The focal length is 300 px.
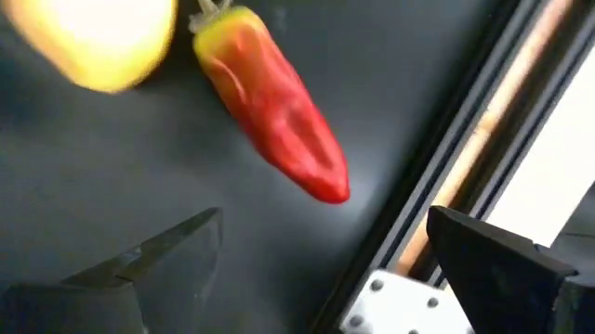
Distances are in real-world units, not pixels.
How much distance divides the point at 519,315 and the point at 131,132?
185 millimetres

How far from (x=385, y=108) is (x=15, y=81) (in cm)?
20.9

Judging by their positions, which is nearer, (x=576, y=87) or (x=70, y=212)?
(x=70, y=212)

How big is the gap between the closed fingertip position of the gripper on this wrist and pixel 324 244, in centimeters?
12.0

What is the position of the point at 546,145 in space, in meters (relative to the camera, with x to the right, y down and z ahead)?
(0.202, -0.018, 0.247)

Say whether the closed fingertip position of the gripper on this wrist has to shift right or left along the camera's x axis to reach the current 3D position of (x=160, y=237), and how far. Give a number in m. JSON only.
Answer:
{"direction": "left", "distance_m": 0.048}

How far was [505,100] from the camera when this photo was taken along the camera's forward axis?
221mm

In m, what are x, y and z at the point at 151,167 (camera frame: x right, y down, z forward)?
(-0.089, 0.000, 0.177)

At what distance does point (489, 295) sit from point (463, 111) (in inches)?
6.56

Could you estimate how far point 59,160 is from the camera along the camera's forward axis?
0.163 m

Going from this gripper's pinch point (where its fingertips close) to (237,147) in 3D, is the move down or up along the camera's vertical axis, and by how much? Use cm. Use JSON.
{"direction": "up", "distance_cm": 3.1}

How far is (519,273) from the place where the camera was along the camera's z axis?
6.8 centimetres

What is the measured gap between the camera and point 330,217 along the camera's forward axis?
218 mm

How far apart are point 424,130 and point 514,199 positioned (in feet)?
0.360

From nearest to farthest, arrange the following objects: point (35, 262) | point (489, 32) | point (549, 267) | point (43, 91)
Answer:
point (549, 267) → point (43, 91) → point (35, 262) → point (489, 32)

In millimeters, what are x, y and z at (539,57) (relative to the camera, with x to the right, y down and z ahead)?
(174, -81, 219)

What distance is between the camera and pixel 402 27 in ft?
0.644

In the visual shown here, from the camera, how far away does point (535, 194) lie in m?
0.258

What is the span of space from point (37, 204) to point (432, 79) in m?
0.257

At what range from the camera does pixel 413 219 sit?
8.81 inches

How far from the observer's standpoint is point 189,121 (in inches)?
6.88

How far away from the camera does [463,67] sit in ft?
0.704

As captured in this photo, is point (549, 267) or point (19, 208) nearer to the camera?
point (549, 267)

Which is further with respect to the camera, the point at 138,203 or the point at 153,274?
the point at 138,203

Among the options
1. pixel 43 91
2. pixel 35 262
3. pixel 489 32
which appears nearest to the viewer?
pixel 43 91

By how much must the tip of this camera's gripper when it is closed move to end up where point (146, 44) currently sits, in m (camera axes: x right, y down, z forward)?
(-0.077, -0.071, 0.018)

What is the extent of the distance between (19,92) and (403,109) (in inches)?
8.72
